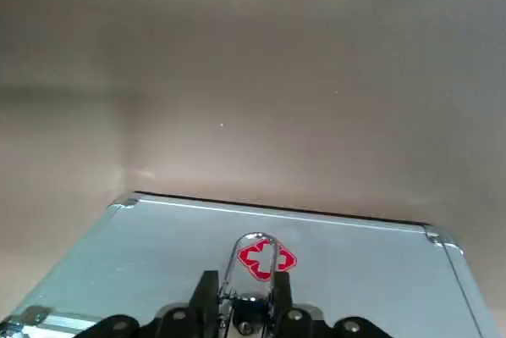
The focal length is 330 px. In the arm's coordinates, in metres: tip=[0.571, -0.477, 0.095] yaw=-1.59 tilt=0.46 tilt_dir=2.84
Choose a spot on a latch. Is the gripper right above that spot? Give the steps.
Latch: pixel (244, 329)
Going straight down, the gripper lands at: (247, 289)
Error right in the image ≈ 0.002 m
Error up in the image ≈ -0.003 m
Image right, in the arm's axes = (cos(yaw), sin(yaw)) = (cos(-1.59), sin(-1.59)) = (-0.019, -1.000)
Image up, in the arm's axes = (-sin(yaw), cos(yaw)) = (1.000, -0.019)
Move = error right × image right + error up × image up = 0.002 × (-0.019, -1.000) + (-0.003) × (1.000, -0.019) = (-0.003, -0.002) m
Goal = tip + move = (0.571, -0.477) + (-0.003, -0.002) = (0.568, -0.479) m
Length of the move = √((-0.003)² + (-0.002)²) = 0.004 m
Lined up (within 0.02 m)? 0.004 < 0.02, so yes
